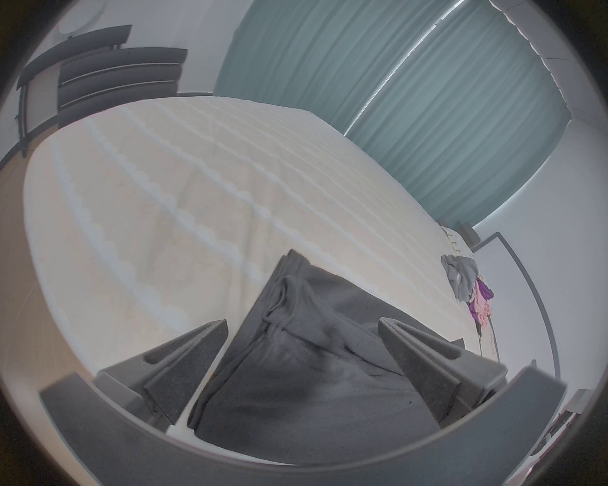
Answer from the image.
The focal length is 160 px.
> Okay, the point at x=361, y=335 versus the point at x=424, y=194: which one's closer to the camera?
Options: the point at x=424, y=194 | the point at x=361, y=335
the point at x=361, y=335
> What is the true 3D distance from the point at x=294, y=378 to the point at x=286, y=218?
Options: 9.1 centimetres | 18.7 centimetres | 13.1 centimetres
18.7 centimetres
> camera to the point at x=412, y=218 distance pls
Options: 65.6 centimetres | 128.0 centimetres | 33.6 centimetres
65.6 centimetres
> How far is the point at x=208, y=234 from where the picture was taken?
Options: 8.6 centimetres | 15.3 centimetres
15.3 centimetres
> Report the depth value at the point at x=447, y=183.
Options: 274.8 centimetres | 84.5 centimetres | 125.2 centimetres | 185.5 centimetres
125.2 centimetres
> From the point at x=412, y=218, how far is the point at x=447, y=183?
Options: 307.3 centimetres | 487.8 centimetres | 121.9 centimetres | 193.6 centimetres
121.9 centimetres
